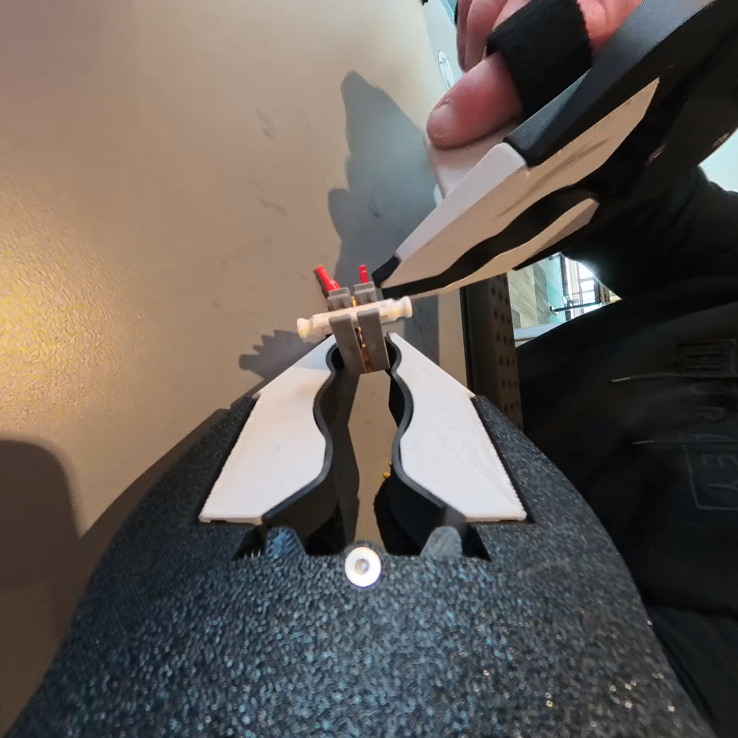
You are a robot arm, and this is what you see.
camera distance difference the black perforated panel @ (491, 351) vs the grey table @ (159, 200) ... 0.176m.
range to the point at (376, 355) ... 0.100m.
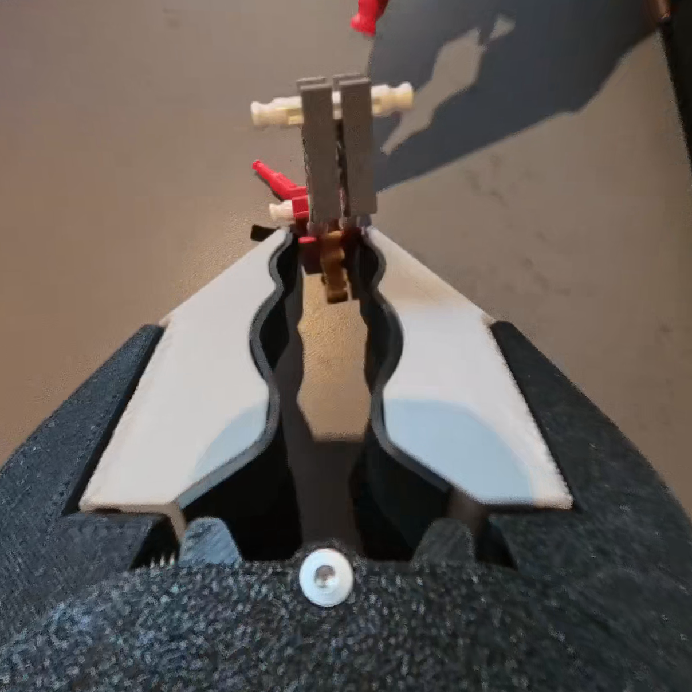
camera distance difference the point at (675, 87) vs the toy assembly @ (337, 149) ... 0.080m.
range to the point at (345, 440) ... 0.152m.
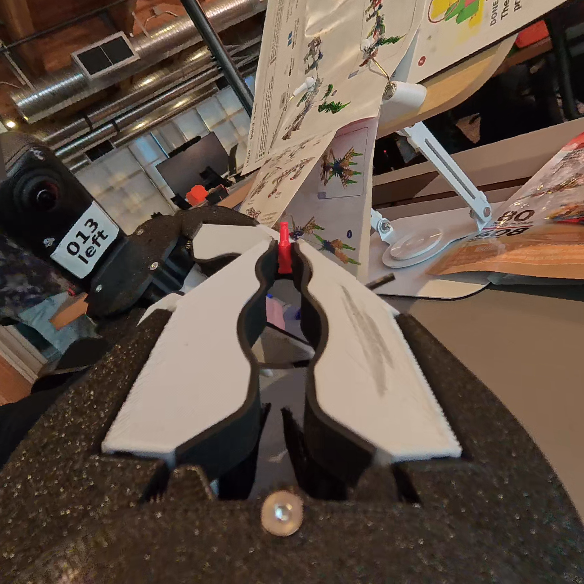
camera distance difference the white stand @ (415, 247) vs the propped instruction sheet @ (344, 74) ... 0.077m.
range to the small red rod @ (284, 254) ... 0.136m.
